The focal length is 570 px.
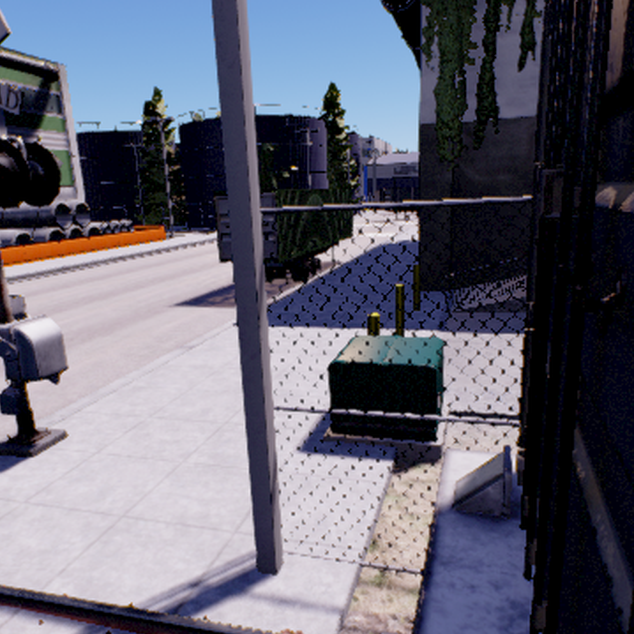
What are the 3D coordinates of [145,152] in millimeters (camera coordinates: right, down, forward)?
(-20971, -19706, 69602)

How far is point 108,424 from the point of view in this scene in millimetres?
8058

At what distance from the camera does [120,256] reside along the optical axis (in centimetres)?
3538

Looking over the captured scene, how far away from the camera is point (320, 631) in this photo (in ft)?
13.1

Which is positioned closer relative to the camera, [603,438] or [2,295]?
[603,438]

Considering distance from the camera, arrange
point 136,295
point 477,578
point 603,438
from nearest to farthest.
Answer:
1. point 603,438
2. point 477,578
3. point 136,295

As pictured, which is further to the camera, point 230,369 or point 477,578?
point 230,369

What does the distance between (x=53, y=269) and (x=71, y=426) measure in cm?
2440

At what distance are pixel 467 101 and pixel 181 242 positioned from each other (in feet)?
104

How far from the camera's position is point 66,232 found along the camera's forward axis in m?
41.2

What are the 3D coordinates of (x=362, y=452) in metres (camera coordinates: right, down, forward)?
(0.55, 1.69, 6.85)

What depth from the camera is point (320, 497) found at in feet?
19.2

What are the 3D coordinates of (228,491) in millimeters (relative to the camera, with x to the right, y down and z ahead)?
(-976, 1923, 6026)

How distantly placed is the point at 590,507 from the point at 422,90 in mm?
17157

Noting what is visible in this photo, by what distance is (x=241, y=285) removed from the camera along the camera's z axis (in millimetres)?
4148

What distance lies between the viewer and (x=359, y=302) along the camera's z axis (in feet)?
54.4

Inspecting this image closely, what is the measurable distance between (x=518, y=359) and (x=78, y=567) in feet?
27.3

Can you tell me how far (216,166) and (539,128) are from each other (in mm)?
67450

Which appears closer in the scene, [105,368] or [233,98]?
[233,98]

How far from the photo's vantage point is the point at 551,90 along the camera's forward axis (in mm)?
2215

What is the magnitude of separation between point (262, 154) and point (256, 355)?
64911mm

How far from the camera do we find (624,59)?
123 cm

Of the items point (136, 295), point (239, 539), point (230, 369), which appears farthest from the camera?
point (136, 295)
